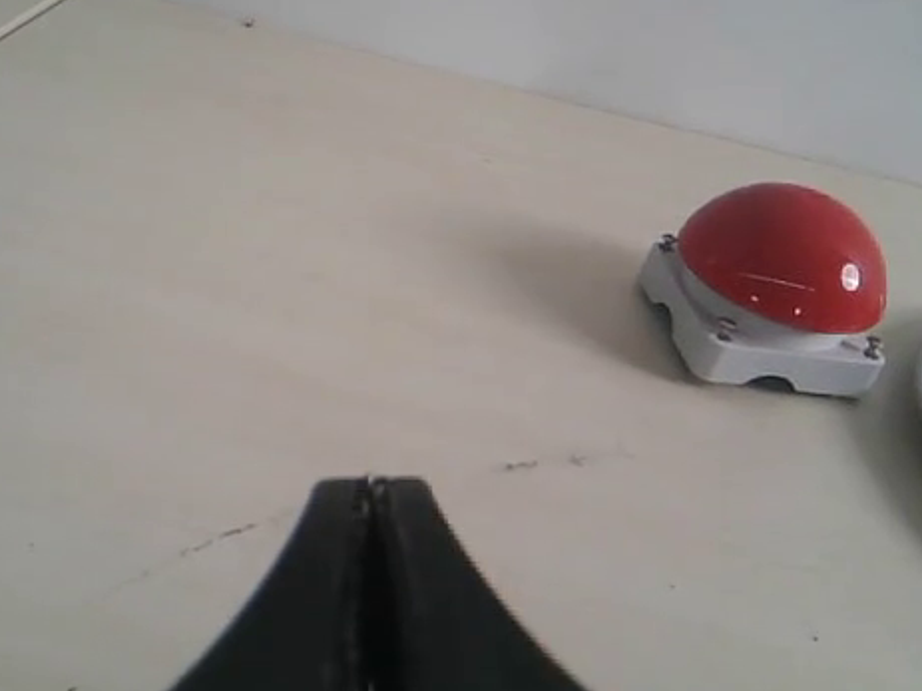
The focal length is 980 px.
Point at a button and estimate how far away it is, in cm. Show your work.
Location: (781, 259)
Endpoints: (754, 380), (776, 184)
Size in pixels = sqrt((776 - 754)^2 + (380 - 184)^2) = 197 px
Actual size: about 8.9 cm
Depth = focal length * actual size / size in pixels = 980 * 8.9 / 197 = 44.3 cm
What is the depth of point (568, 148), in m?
0.624
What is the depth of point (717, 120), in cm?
67.6
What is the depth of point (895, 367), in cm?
47.7
